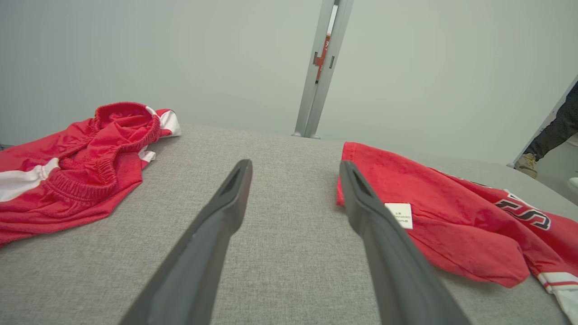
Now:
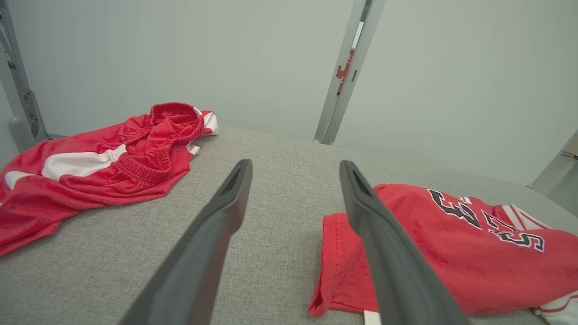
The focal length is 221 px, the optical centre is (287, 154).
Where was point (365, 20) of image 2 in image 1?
[339, 3]
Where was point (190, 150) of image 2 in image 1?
[144, 156]
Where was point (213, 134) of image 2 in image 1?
[174, 136]
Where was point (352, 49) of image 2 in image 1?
[328, 35]
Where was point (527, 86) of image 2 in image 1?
[505, 65]
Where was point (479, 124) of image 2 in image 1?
[460, 106]
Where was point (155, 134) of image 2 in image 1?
[96, 142]
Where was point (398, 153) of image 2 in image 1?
[381, 140]
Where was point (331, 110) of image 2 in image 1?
[310, 100]
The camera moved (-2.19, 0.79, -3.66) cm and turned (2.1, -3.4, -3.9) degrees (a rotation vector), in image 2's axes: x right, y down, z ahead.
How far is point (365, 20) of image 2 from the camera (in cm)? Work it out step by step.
Match in image 1: (339, 3)
Lens distortion: small
Without the rotation = (339, 3) rotated by (-2.1, 3.4, 3.9) degrees = (362, 16)
Disparity in y = 16 - 20 = -4 px, too small to triangulate
Depth by eye: about 62.3 cm
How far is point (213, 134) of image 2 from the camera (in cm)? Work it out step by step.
Match in image 1: (174, 136)
Lens distortion: small
Without the rotation = (174, 136) rotated by (-2.1, 3.4, 3.9) degrees = (192, 138)
Disparity in x = 192 - 213 = -21 px
Pixels from centre = 192 - 287 = -95 px
Depth = (focal length * move right - pixels from centre * move ahead) / disparity = (221 * (-2.19) - (-95) * (-3.66)) / (-21) = (-483.99 - 347.7) / (-21) = -831.69 / (-21) = 39.6 cm
